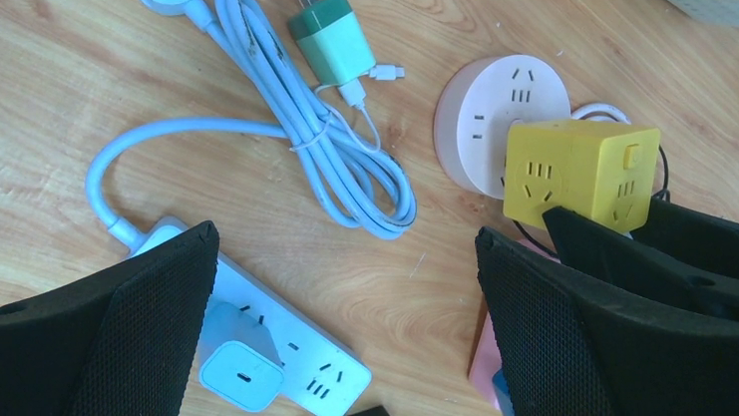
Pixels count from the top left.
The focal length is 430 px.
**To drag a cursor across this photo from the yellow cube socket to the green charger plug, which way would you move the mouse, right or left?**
Left

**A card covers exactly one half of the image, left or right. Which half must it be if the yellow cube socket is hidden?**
Right

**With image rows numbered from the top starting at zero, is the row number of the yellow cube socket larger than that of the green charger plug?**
Yes

